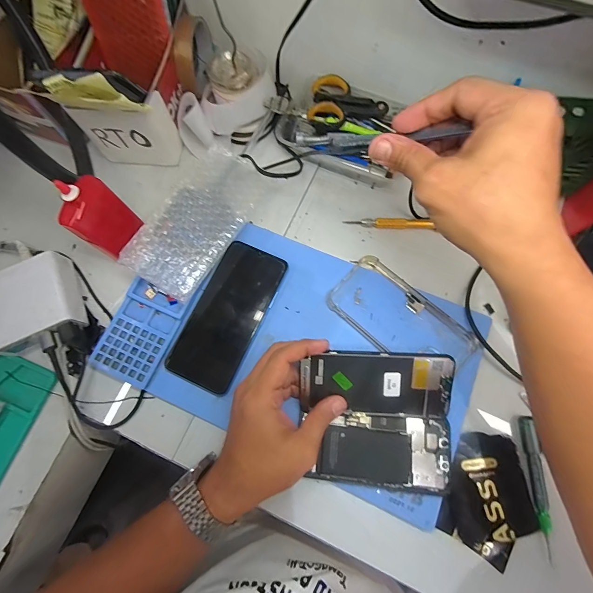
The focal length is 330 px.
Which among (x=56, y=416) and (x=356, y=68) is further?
(x=356, y=68)

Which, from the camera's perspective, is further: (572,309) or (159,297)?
(159,297)

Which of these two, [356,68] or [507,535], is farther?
[356,68]

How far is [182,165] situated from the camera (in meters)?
0.441

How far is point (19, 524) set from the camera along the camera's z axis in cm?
33.4

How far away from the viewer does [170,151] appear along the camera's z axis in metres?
0.422

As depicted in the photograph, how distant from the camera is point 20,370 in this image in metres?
0.371

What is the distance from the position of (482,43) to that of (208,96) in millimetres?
314

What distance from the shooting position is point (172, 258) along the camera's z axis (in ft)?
1.126

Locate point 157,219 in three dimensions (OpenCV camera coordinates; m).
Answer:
(-0.152, -0.084, 0.361)

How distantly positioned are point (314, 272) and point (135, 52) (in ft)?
1.091

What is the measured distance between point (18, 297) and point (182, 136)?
0.868 ft

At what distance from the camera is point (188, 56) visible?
0.401m

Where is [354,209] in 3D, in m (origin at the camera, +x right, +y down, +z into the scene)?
(0.073, -0.110, 0.417)

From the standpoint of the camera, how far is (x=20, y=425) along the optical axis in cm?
35.6

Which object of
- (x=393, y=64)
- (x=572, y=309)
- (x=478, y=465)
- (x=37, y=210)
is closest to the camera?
(x=572, y=309)

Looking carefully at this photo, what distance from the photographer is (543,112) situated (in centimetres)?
17.8

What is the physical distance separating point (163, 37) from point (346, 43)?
207 millimetres

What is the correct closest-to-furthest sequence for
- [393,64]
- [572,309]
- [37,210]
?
1. [572,309]
2. [393,64]
3. [37,210]

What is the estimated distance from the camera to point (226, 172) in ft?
1.281

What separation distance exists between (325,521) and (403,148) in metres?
0.345

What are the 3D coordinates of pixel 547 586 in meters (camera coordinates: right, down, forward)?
(0.239, 0.276, 0.315)

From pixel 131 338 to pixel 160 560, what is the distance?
20.7 centimetres
